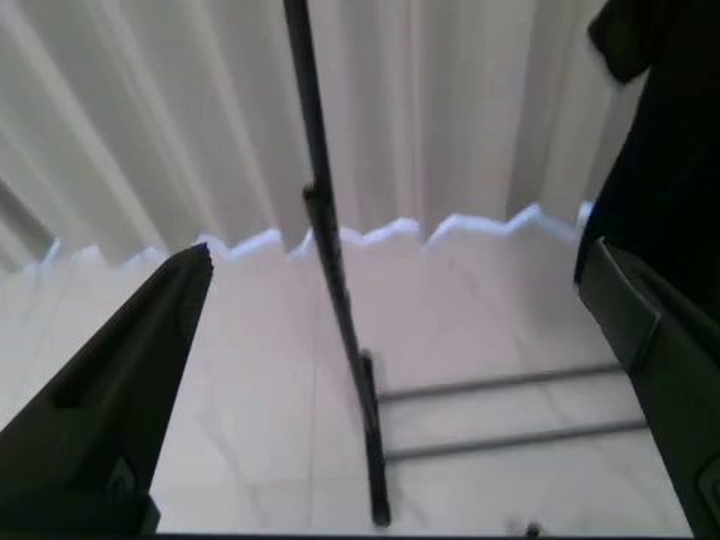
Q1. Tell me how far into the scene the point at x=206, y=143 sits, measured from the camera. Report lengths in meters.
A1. Approximately 1.214 m

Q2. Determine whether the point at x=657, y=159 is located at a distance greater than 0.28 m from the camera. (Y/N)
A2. Y

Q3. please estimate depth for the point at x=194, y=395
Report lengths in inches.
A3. Approximately 47.6 in

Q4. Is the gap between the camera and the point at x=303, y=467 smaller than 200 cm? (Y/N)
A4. Y

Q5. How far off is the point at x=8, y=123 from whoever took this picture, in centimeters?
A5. Approximately 111.8 cm

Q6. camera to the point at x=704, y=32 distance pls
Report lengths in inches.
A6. Approximately 22.1 in

